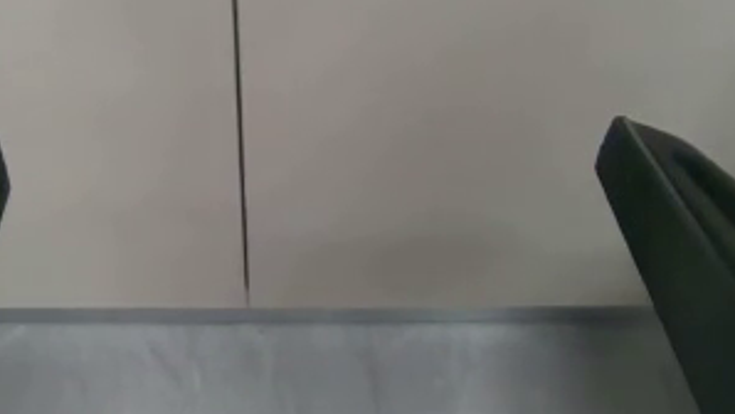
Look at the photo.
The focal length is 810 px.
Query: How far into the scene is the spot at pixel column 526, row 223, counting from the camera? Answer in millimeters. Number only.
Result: 613
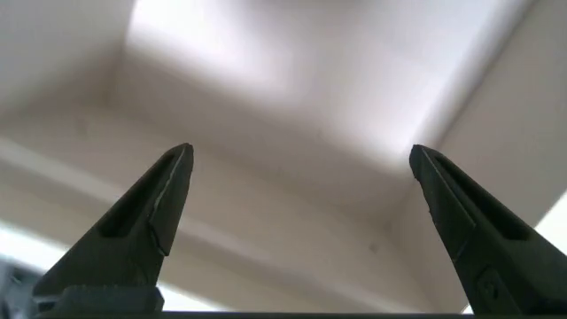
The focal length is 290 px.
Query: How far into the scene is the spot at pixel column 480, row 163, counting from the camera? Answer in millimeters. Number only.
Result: 219
